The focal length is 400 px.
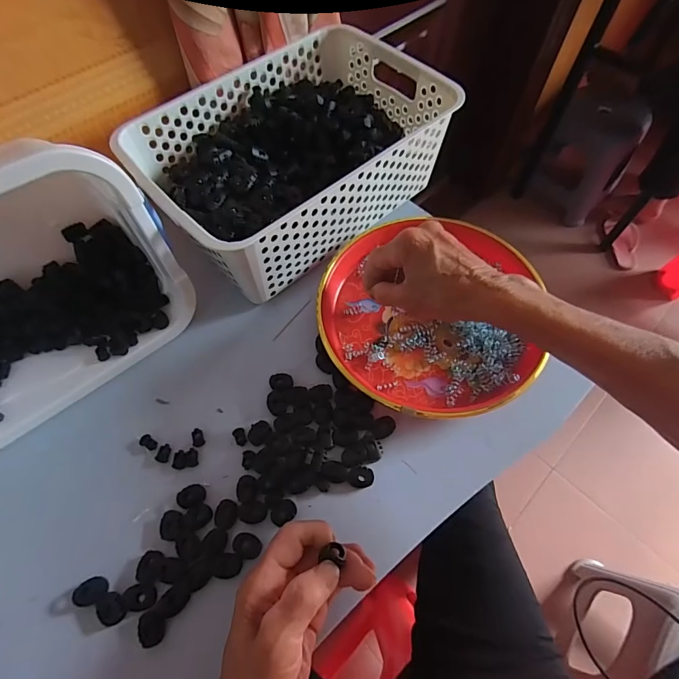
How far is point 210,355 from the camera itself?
0.394 m

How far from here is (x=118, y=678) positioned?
0.281 metres

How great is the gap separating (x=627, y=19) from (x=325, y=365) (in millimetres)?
1641

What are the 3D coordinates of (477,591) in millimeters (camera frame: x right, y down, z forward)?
(152, 278, 441)

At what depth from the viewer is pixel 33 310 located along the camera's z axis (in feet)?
1.292

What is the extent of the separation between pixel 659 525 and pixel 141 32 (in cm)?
134.9

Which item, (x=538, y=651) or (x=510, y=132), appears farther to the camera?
(x=510, y=132)

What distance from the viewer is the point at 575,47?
113.0 centimetres

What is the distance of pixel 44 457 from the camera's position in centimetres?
34.9

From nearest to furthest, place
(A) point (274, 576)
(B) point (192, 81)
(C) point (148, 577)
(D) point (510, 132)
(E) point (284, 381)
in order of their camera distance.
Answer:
(A) point (274, 576)
(C) point (148, 577)
(E) point (284, 381)
(B) point (192, 81)
(D) point (510, 132)

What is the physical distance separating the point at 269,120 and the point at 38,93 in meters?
0.211

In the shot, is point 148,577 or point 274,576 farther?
point 148,577

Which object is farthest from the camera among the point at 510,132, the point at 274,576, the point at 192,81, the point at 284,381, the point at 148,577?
the point at 510,132

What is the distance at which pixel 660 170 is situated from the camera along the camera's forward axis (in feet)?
4.344

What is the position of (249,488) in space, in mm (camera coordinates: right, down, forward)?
(-75, 125, 334)

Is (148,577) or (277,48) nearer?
(148,577)

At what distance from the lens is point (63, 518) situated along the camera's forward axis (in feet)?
1.072

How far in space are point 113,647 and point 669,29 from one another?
2.274 m

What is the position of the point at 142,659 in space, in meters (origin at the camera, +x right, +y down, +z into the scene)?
(-0.139, 0.226, 0.283)

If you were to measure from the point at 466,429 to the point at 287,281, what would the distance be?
0.228m

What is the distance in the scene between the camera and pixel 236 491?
0.333m

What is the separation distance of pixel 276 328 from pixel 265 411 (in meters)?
0.090

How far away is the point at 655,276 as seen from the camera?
4.559 feet
